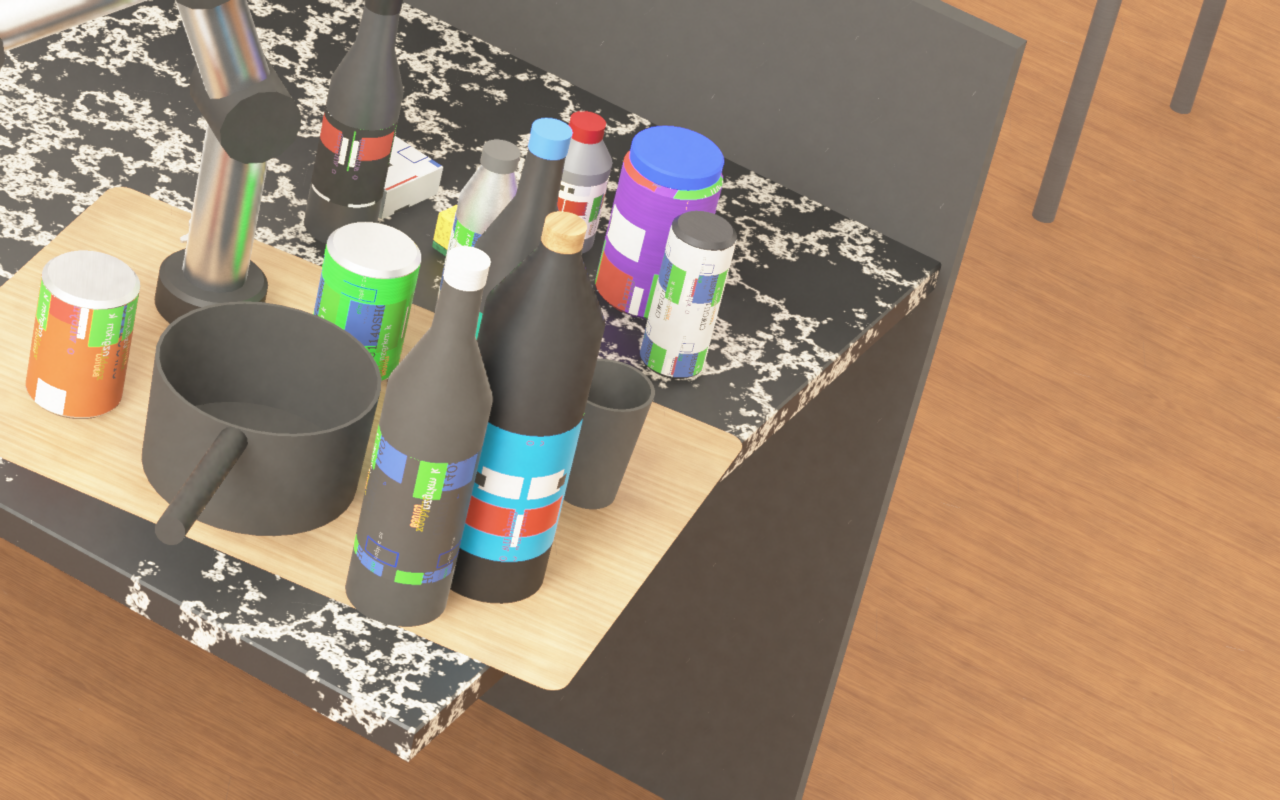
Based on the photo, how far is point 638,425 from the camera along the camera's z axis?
127.35 inches

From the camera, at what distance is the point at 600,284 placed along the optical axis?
3510mm

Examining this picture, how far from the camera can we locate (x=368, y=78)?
3417 mm

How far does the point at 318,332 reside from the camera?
3.247 meters

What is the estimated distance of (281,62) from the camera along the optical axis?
3.718 meters

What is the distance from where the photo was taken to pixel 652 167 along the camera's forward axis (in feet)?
11.244

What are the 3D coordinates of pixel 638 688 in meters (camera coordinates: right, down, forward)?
(-0.001, 0.274, 4.051)

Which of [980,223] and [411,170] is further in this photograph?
[980,223]

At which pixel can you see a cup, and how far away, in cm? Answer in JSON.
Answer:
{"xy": [608, 433], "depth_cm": 322.5}

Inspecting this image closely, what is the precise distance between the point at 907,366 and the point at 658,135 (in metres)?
0.394

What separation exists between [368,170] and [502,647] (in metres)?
0.519

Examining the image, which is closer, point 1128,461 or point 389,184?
point 389,184

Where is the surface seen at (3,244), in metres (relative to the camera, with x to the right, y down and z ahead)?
(-0.508, -0.124, 3.405)

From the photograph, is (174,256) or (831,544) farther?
(831,544)

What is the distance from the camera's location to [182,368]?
3.238m

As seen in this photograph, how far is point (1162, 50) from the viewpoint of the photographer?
5.521m

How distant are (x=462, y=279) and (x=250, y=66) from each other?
358 mm

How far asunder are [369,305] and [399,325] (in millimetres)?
39
